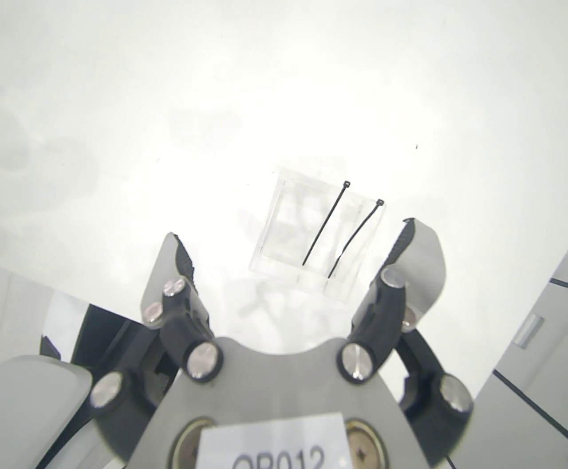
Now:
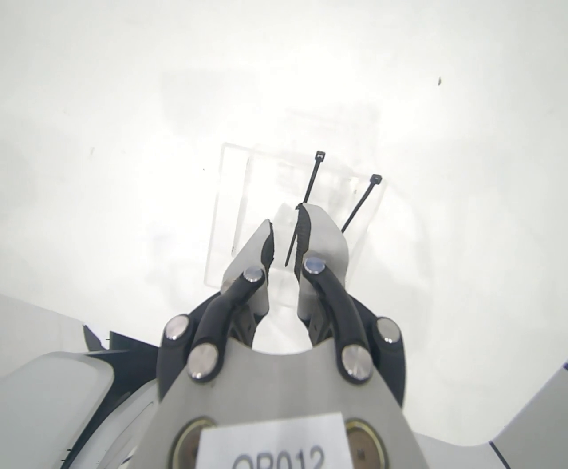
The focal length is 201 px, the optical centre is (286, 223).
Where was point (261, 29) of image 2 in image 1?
[306, 96]
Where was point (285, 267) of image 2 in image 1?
[302, 266]
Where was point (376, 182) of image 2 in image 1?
[380, 204]
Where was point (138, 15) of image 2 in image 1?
[218, 72]
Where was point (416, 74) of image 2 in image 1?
[405, 139]
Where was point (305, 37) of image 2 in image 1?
[335, 106]
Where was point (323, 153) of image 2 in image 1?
[348, 182]
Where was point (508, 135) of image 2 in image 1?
[462, 184]
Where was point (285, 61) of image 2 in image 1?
[320, 118]
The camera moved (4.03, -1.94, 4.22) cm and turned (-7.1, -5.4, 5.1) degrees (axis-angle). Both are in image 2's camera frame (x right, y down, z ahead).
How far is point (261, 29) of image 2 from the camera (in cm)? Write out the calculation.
In image 1: (306, 96)
Lens distortion: small
With the camera's turn undone = (306, 96) rotated by (7.1, 5.4, -5.1) degrees = (314, 54)
Parallax in x = 314 − 261 = 53 px
Pixels from centre = 314 − 286 = 28 px
Depth = (focal length × move right − pixels from centre × move ahead) / parallax = (201 × 4.03 − 28 × 4.22) / 53 = (810.03 − 118.16) / 53 = 691.87 / 53 = 13.1 cm
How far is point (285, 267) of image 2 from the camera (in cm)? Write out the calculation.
In image 1: (302, 266)
Lens distortion: small
With the camera's turn undone = (302, 266) rotated by (7.1, 5.4, -5.1) degrees = (323, 238)
Parallax in x = 323 − 285 = 38 px
Pixels from centre = 323 − 286 = 37 px
Depth = (focal length × move right − pixels from centre × move ahead) / parallax = (201 × 4.03 − 37 × 4.22) / 38 = (810.03 − 156.14) / 38 = 653.89 / 38 = 17.2 cm
